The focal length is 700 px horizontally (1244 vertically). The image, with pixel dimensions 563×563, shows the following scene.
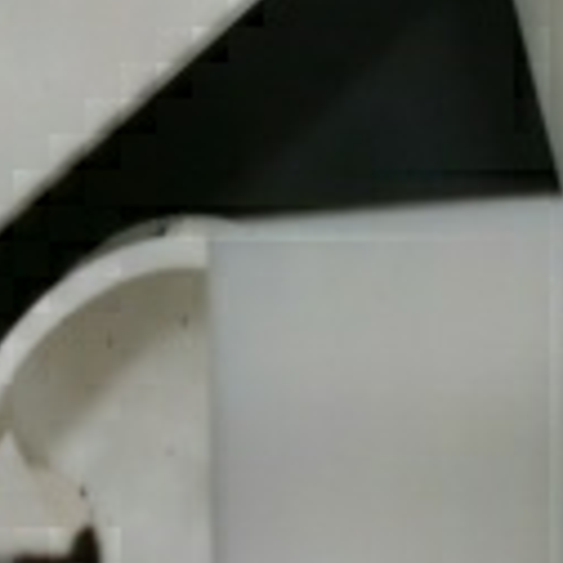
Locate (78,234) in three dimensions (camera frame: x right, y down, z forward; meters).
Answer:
(-0.042, -0.006, 0.149)

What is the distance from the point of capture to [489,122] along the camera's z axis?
0.511 feet

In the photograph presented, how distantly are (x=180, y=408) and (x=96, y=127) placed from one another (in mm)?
40

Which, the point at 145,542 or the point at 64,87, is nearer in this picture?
the point at 64,87

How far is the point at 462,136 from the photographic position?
15.5cm

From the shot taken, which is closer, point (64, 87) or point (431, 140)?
point (64, 87)

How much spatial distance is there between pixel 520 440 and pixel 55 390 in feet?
0.322

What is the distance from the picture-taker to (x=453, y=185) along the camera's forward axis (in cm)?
15.6

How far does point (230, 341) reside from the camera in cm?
6.2

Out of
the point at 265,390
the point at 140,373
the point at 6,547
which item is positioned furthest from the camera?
the point at 140,373

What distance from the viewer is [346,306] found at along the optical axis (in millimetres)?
62

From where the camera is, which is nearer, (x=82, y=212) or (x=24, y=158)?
(x=24, y=158)

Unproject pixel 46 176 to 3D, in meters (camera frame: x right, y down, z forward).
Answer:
(-0.038, -0.010, 0.117)

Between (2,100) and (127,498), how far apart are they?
5.1 centimetres

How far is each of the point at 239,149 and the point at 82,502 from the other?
5.1 cm

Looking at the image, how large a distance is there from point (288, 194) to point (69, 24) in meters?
0.053

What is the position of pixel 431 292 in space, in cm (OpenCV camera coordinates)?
(1.3, 0.1, 6.3)

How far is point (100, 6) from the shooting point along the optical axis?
116mm

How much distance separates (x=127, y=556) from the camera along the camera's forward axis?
144 mm

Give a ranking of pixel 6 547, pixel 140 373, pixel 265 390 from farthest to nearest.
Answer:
pixel 140 373 → pixel 6 547 → pixel 265 390

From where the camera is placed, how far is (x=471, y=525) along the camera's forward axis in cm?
6.5

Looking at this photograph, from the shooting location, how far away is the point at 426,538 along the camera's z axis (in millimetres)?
65

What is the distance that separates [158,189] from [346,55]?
43 millimetres
